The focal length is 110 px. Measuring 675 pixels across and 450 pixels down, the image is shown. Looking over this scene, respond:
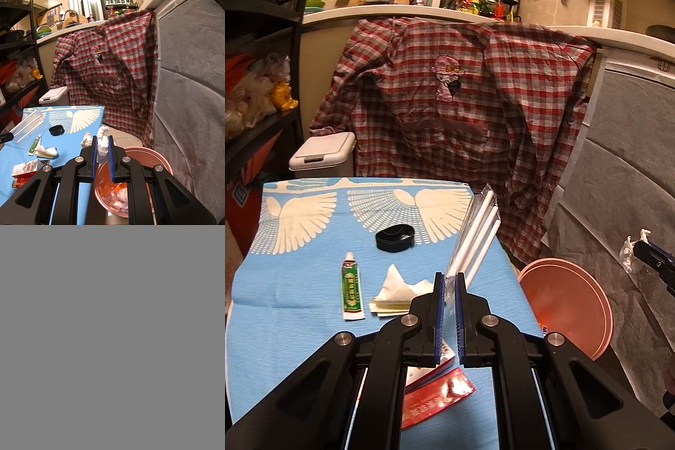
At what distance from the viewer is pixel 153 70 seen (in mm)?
427

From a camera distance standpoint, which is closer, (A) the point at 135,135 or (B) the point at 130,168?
(B) the point at 130,168

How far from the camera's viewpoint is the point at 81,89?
2.770 ft

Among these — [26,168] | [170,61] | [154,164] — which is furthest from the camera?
[154,164]

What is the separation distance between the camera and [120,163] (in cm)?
7.7

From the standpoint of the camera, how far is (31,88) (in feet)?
2.00

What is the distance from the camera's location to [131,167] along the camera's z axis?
69 mm

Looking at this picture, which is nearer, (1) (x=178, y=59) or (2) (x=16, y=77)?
(1) (x=178, y=59)

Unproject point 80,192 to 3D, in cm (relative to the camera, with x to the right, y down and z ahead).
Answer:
(-7.2, 19.0, 19.3)

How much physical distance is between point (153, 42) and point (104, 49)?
0.985 feet

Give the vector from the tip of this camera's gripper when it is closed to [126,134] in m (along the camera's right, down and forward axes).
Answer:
(0.117, 0.130, 0.665)

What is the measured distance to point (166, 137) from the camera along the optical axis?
13.47 inches

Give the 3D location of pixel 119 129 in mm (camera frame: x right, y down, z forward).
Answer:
(54, 136, 840)

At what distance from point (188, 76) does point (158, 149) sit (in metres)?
0.31

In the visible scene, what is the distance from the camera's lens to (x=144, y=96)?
1.580 feet

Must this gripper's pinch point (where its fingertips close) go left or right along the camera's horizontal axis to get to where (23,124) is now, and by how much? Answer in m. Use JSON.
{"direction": "left", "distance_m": 0.180}

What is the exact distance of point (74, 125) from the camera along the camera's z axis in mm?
432

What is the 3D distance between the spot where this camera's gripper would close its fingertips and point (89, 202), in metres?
0.18

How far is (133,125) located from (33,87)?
806 millimetres

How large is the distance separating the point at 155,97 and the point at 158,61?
0.507ft

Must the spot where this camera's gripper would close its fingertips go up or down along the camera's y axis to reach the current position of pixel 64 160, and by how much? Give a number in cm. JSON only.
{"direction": "down", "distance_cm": 11.2}

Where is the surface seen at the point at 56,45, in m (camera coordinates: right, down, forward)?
(-0.422, -0.529, 0.627)

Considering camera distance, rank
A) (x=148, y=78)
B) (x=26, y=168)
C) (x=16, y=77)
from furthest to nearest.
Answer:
1. (x=16, y=77)
2. (x=148, y=78)
3. (x=26, y=168)

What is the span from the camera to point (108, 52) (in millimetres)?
542

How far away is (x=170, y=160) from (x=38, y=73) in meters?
1.06

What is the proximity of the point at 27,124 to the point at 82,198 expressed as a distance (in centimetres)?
21.1
